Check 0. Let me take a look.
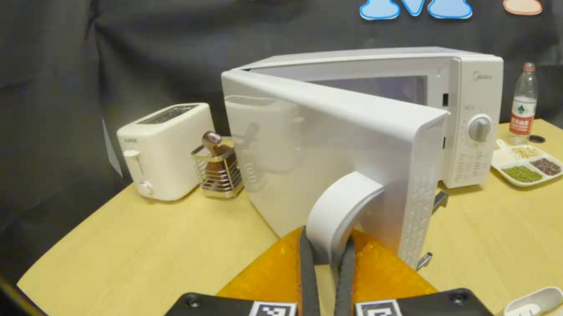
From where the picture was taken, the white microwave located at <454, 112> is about thirty-four centimetres away.
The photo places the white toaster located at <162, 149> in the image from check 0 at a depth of forty-nine centimetres.
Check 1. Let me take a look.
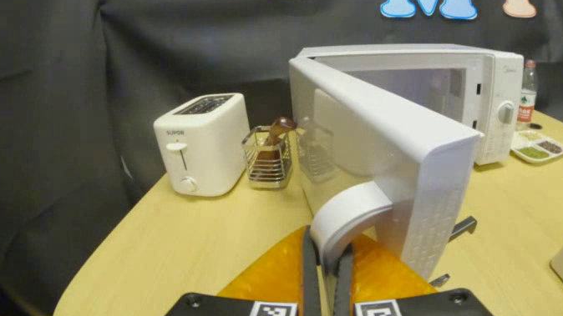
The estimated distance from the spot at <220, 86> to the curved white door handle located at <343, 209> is seventy-two centimetres.
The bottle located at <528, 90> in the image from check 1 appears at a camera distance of forty-nine centimetres.
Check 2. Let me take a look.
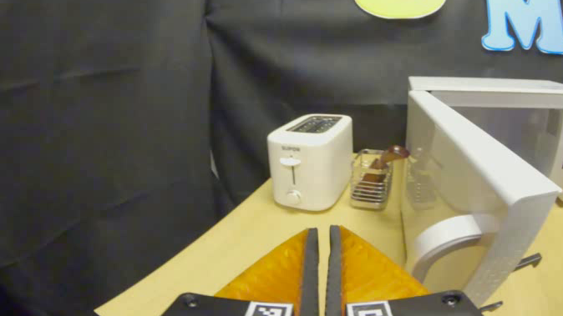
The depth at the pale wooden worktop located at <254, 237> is forty-eight centimetres.
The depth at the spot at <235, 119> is ninety-two centimetres.
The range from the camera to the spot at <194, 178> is eighty-eight centimetres.
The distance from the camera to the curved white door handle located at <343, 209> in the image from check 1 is twelve centimetres.
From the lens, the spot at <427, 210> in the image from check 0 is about thirteen centimetres away.
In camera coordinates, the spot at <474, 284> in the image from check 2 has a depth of twelve centimetres.
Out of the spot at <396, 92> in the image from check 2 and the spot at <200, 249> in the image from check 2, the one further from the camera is the spot at <396, 92> in the image from check 2.
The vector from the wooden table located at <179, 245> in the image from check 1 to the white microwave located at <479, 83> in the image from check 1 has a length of sixty-two centimetres.
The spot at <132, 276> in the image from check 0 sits thirty-three centimetres from the camera.
